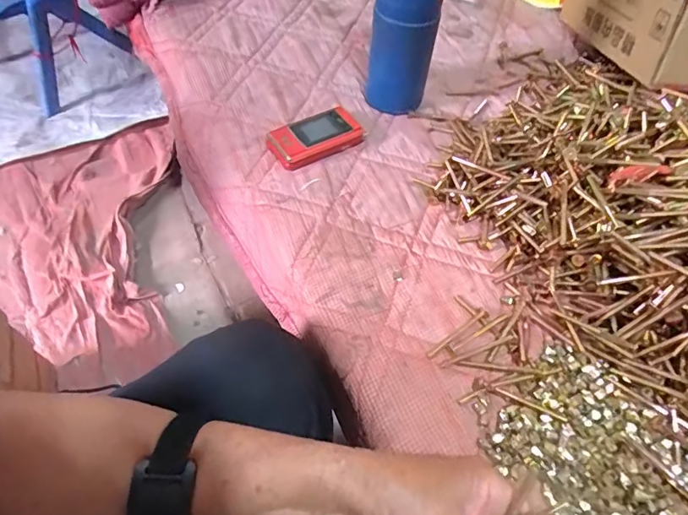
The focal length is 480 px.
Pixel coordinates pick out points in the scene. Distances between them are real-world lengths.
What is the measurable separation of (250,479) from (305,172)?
328 millimetres

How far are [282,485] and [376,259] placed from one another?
0.24 metres

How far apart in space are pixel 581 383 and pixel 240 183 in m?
0.38

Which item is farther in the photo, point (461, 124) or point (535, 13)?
point (535, 13)

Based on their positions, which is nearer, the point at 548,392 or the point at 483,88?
the point at 548,392

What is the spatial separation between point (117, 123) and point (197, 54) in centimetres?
64.6

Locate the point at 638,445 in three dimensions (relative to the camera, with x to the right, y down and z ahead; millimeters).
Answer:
(215, 137, 351)

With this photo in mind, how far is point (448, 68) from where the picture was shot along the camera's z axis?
0.67 meters

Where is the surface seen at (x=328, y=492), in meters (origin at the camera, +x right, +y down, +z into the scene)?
(-0.009, 0.136, 0.278)

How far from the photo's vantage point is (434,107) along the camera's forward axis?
608 mm

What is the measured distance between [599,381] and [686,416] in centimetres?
6.5

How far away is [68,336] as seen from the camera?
0.88 meters

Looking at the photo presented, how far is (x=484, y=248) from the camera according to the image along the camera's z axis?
1.578 feet

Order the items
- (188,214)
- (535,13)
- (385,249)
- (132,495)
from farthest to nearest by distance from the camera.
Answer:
1. (188,214)
2. (535,13)
3. (385,249)
4. (132,495)

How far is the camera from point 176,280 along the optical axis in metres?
0.98

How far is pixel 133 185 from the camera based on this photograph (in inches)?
43.95

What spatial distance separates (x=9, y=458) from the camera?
0.913 ft

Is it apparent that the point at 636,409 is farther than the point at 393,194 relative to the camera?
No

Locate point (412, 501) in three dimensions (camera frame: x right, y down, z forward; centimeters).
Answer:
(3.8, 13.6, 26.7)

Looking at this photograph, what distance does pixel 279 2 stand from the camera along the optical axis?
0.74m

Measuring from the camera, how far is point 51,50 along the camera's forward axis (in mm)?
1197

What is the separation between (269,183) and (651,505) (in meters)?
0.42

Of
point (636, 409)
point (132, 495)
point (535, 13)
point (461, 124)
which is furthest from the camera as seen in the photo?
point (535, 13)
